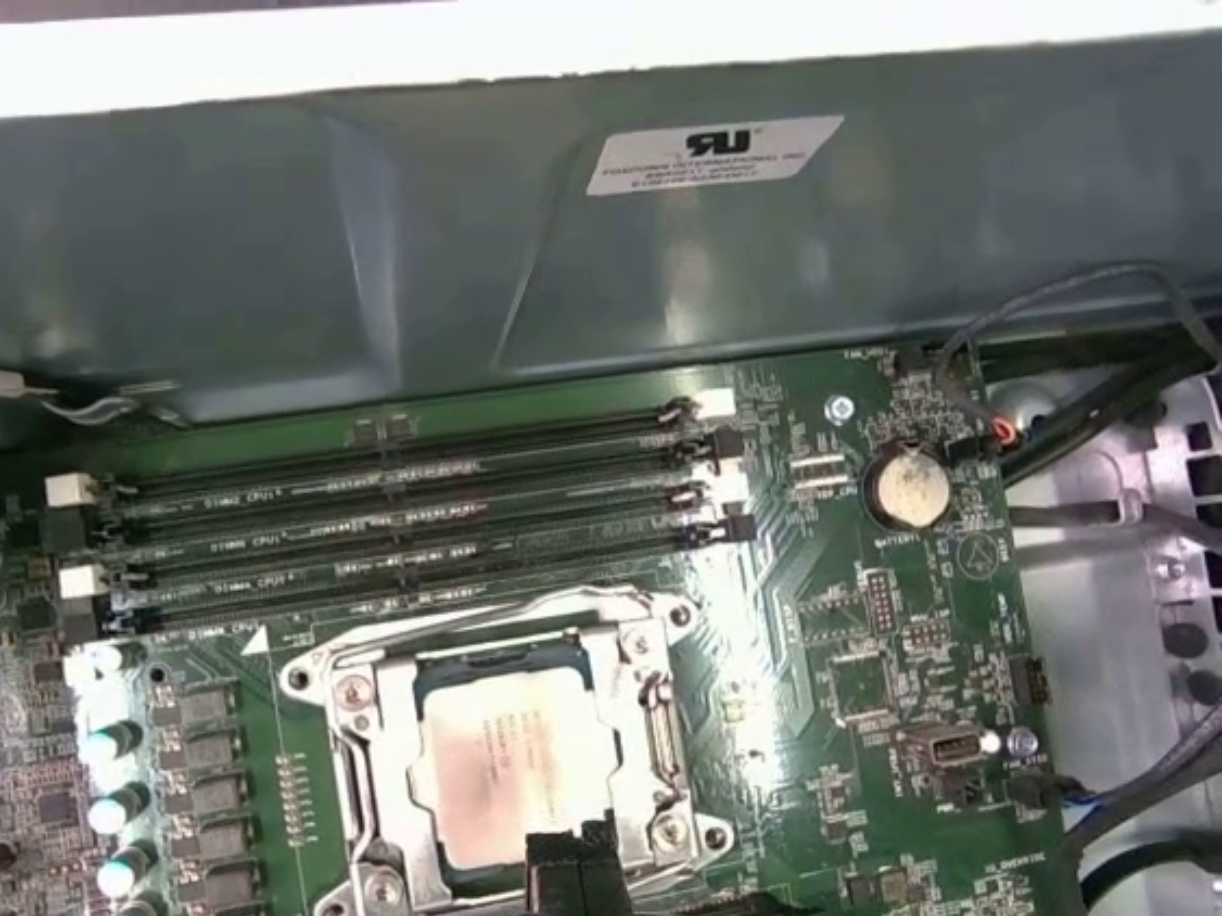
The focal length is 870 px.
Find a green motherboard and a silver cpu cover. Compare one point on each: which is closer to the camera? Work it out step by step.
Green motherboard: at (810, 498), depth ≈ 22.4 cm
Silver cpu cover: at (495, 726), depth ≈ 20.2 cm
Compare the depths: 20.2 < 22.4
Closer: silver cpu cover
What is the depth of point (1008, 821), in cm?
22.6
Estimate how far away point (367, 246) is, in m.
0.12
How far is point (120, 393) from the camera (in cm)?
18.4
